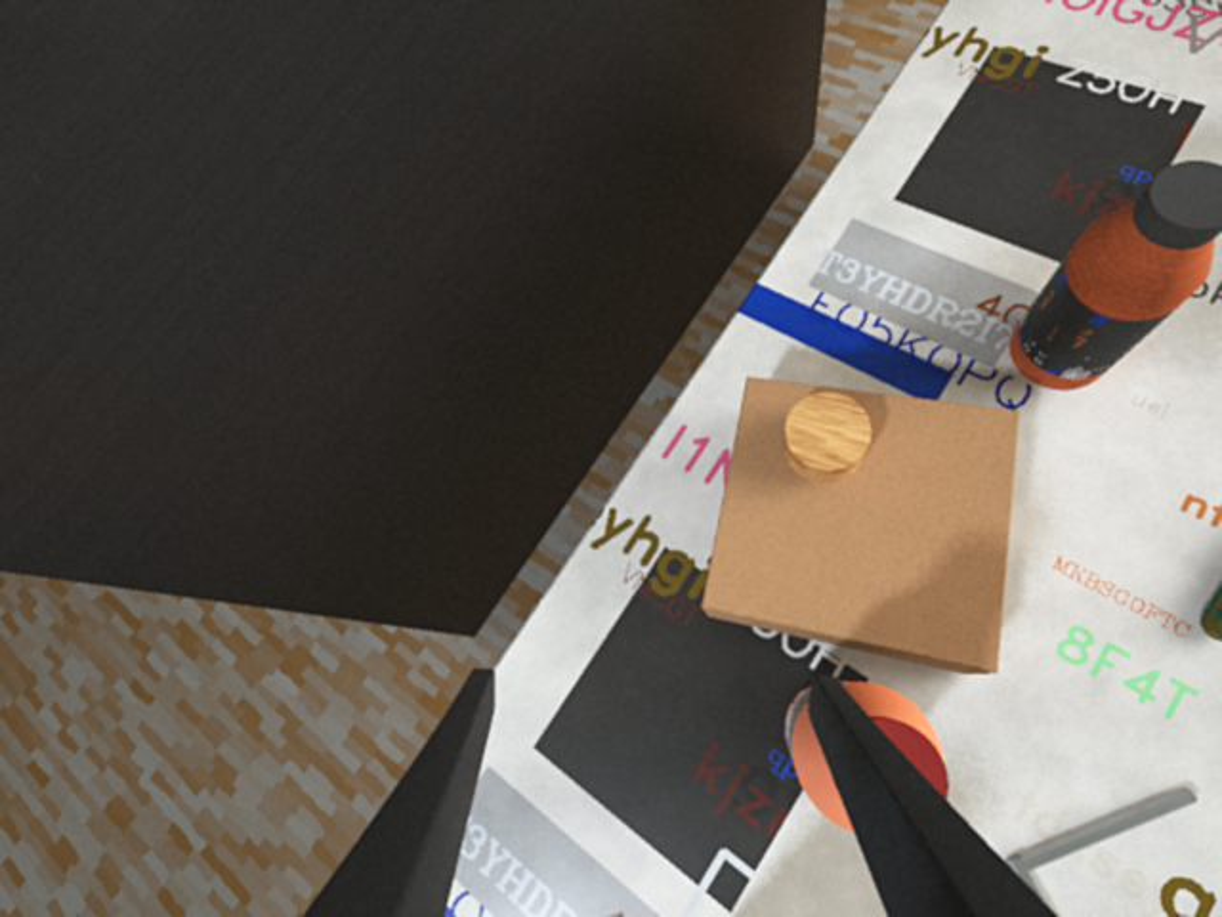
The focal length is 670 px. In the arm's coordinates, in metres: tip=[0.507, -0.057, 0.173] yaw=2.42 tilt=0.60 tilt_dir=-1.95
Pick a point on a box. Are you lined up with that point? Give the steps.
Box: pixel (871, 530)
Where the gripper would land if lowered vertically: (721, 682)
Offset right in the image ≈ 0.073 m
Offset up in the image ≈ 0.068 m
Image right, in the arm's axes = (cos(yaw), sin(yaw)) = (cos(2.42), sin(2.42)) = (-0.751, 0.661)
Image up, in the arm's axes = (-sin(yaw), cos(yaw)) = (-0.661, -0.751)
Move = offset right × image right + offset up × image up = 0.073 × (-0.751, 0.661) + 0.068 × (-0.661, -0.751) = (-0.100, -0.003) m
New position = tip + move = (0.507, -0.057) + (-0.100, -0.003) = (0.407, -0.060) m
Distance to move = √((-0.100)² + (-0.003)²) = 0.100 m
Lined up (within 0.02 m)? 0.100 ≥ 0.02, so no
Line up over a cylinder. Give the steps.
Cylinder: pixel (825, 436)
Where the gripper would land if lowered vertically: (721, 682)
Offset right in the image ≈ 0.055 m
Offset up in the image ≈ 0.107 m
Image right, in the arm's axes = (cos(yaw), sin(yaw)) = (cos(2.42), sin(2.42)) = (-0.751, 0.661)
Image up, in the arm's axes = (-sin(yaw), cos(yaw)) = (-0.661, -0.751)
Move = offset right × image right + offset up × image up = 0.055 × (-0.751, 0.661) + 0.107 × (-0.661, -0.751) = (-0.112, -0.044) m
New position = tip + move = (0.507, -0.057) + (-0.112, -0.044) = (0.395, -0.101) m
Distance to move = √((-0.112)² + (-0.044)²) = 0.120 m
Already lined up (within 0.02 m)? 0.120 ≥ 0.02, so no
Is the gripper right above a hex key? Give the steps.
Hex key: pixel (1098, 833)
Where the gripper would land if lowered vertically: (721, 682)
Offset right in the image ≈ 0.161 m
Offset up in the image ≈ -0.059 m
Image right, in the arm's axes = (cos(yaw), sin(yaw)) = (cos(2.42), sin(2.42)) = (-0.751, 0.661)
Image up, in the arm's axes = (-sin(yaw), cos(yaw)) = (-0.661, -0.751)
Move = offset right × image right + offset up × image up = 0.161 × (-0.751, 0.661) + (-0.059) × (-0.661, -0.751) = (-0.082, 0.151) m
New position = tip + move = (0.507, -0.057) + (-0.082, 0.151) = (0.425, 0.094) m
Distance to move = √((-0.082)² + 0.151²) = 0.172 m
Lined up (within 0.02 m)? 0.172 ≥ 0.02, so no
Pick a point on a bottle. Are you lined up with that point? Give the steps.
Bottle: pixel (1121, 279)
Where the gripper would land if lowered vertically: (721, 682)
Offset right in the image ≈ 0.173 m
Offset up in the image ≈ 0.160 m
Image right, in the arm's axes = (cos(yaw), sin(yaw)) = (cos(2.42), sin(2.42)) = (-0.751, 0.661)
Image up, in the arm's axes = (-sin(yaw), cos(yaw)) = (-0.661, -0.751)
Move = offset right × image right + offset up × image up = 0.173 × (-0.751, 0.661) + 0.160 × (-0.661, -0.751) = (-0.236, -0.006) m
New position = tip + move = (0.507, -0.057) + (-0.236, -0.006) = (0.271, -0.063) m
Distance to move = √((-0.236)² + (-0.006)²) = 0.236 m
Lined up (within 0.02 m)? 0.236 ≥ 0.02, so no
